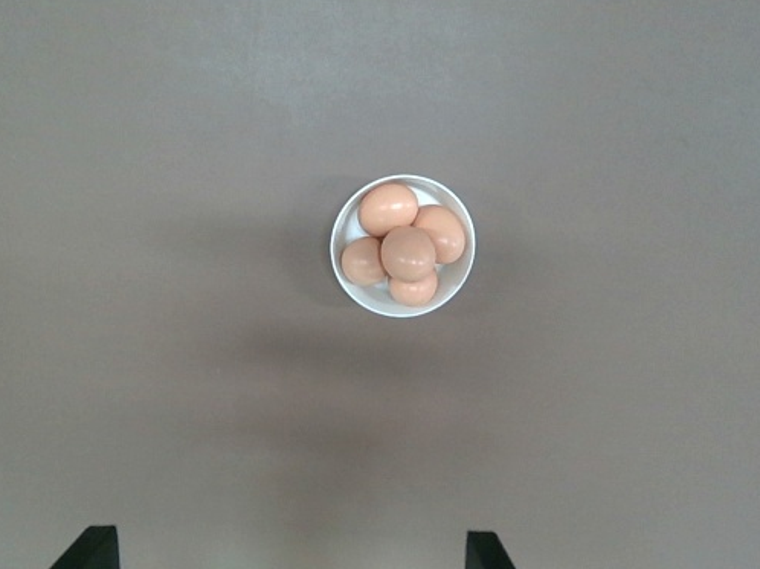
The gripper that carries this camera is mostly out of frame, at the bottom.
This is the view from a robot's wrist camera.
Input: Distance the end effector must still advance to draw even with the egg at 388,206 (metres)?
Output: 0.329 metres
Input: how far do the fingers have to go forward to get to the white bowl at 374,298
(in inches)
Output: 13.8 inches
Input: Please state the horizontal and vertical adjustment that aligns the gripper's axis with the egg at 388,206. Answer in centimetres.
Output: 5.6 centimetres right, 12.0 centimetres up
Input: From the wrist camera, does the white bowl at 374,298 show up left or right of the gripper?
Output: Right
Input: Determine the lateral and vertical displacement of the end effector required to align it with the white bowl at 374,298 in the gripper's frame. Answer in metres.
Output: 0.047 metres right, 0.044 metres up
